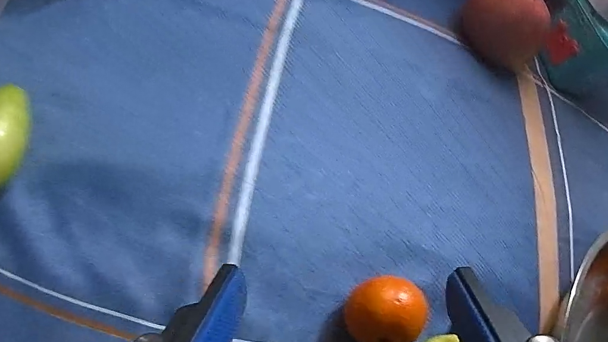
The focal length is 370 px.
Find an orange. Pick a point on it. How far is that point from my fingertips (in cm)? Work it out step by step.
Where the fingertips would meet: at (341, 267), depth ≈ 13.1 cm
Orange: at (384, 310), depth ≈ 13.9 cm
Forward = object depth - fingertip depth = 13.9 - 13.1 = 0.8 cm
Right of the fingertips ≈ 1.7 cm
Down from the fingertips ≈ 2.1 cm
Total distance = √(forward² + right² + down²) = √(0.8² + 1.7² + 2.1²) = 2.8 cm
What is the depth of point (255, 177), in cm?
17.1
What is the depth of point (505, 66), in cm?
27.4
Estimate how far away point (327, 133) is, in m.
0.195
